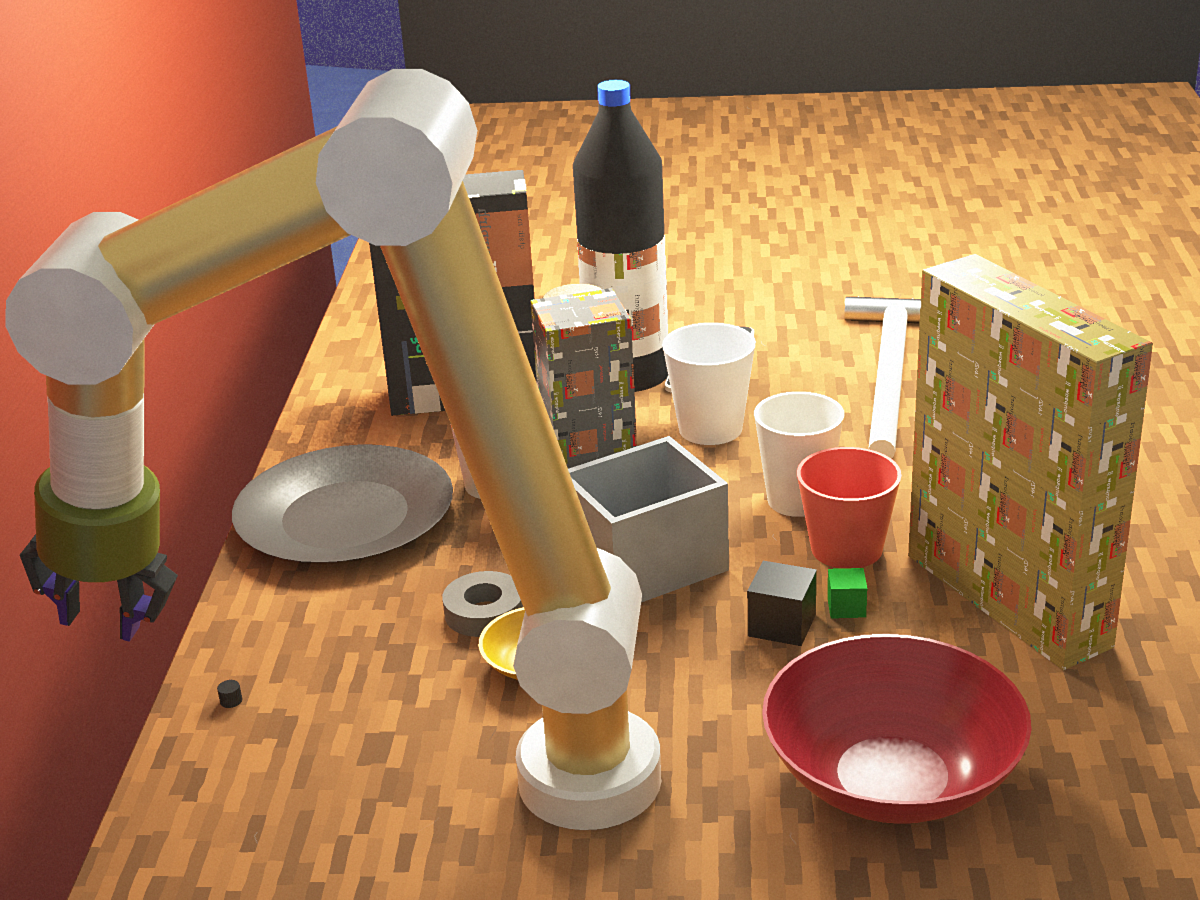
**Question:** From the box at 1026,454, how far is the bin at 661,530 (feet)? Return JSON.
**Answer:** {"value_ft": 1.0}

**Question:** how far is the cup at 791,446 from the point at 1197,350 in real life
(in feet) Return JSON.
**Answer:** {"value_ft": 1.8}

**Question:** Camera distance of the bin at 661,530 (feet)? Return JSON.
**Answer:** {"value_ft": 4.6}

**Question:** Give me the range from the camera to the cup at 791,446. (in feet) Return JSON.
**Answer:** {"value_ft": 4.9}

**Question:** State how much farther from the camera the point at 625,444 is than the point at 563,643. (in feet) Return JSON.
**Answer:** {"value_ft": 1.3}

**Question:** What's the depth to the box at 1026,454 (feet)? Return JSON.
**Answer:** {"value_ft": 4.2}

